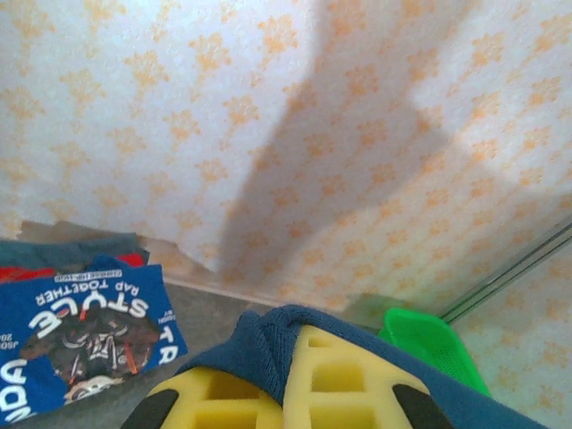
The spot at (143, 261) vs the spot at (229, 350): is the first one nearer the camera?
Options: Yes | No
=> No
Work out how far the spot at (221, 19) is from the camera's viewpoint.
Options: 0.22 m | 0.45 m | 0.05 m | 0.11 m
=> 0.45 m
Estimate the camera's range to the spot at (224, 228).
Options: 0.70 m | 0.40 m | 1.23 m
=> 0.70 m
